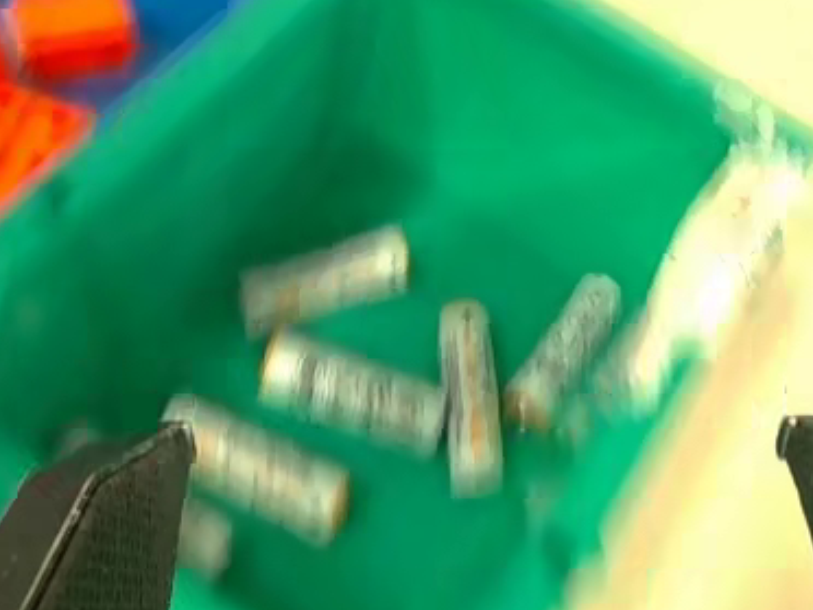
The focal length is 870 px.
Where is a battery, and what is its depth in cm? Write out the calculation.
Pixel: (363, 267)
Edges: (244, 307), (406, 255)
Apparent size = sqrt((406 - 244)^2 + (307 - 255)^2) = 170 px
Real size ≈ 4.8 cm
Depth = focal length * real size / apparent size = 870 * 4.8 / 170 = 24.6 cm
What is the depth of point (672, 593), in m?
0.215
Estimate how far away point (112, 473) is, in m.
0.078
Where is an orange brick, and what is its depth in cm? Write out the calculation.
Pixel: (73, 27)
Edges: (14, 38), (134, 15)
Apparent size = sqrt((134 - 14)^2 + (38 - 15)^2) = 122 px
Real size ≈ 3.5 cm
Depth = focal length * real size / apparent size = 870 * 3.5 / 122 = 25.0 cm
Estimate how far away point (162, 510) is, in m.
0.090
